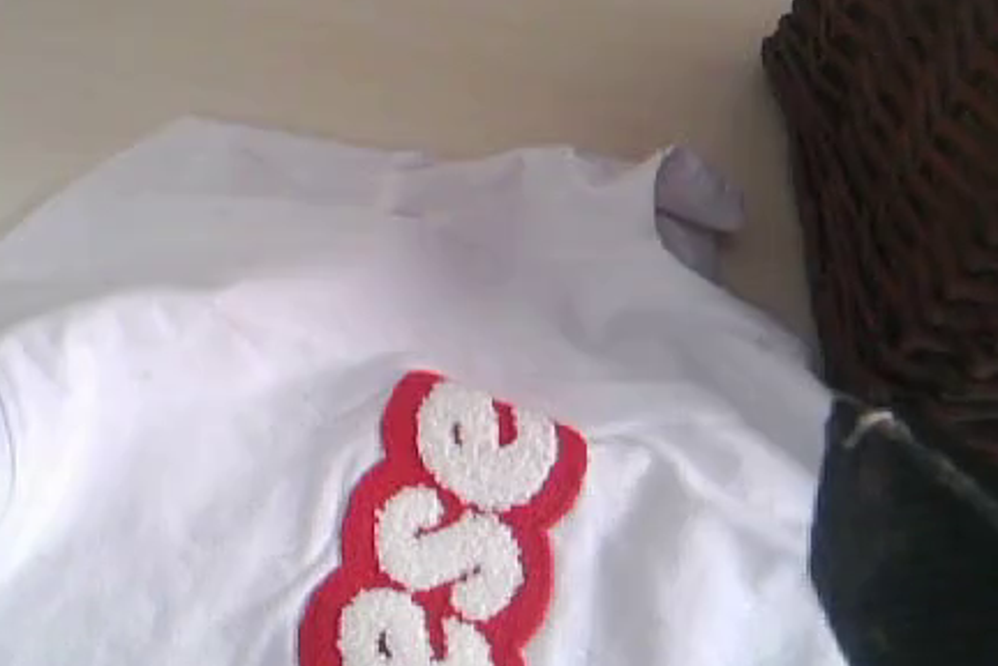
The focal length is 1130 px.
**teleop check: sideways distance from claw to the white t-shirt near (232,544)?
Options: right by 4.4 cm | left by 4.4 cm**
left by 4.4 cm

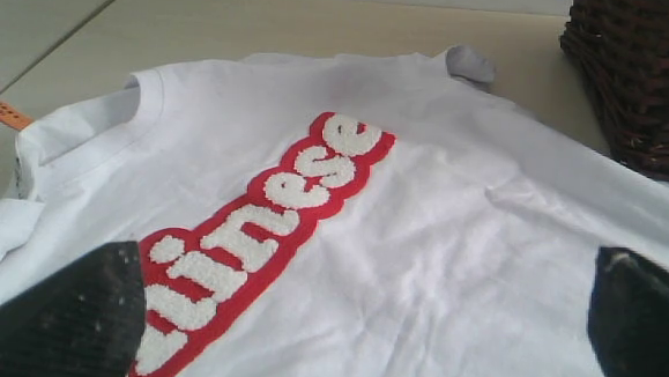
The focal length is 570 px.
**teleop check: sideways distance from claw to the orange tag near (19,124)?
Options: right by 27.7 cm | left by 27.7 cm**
left by 27.7 cm

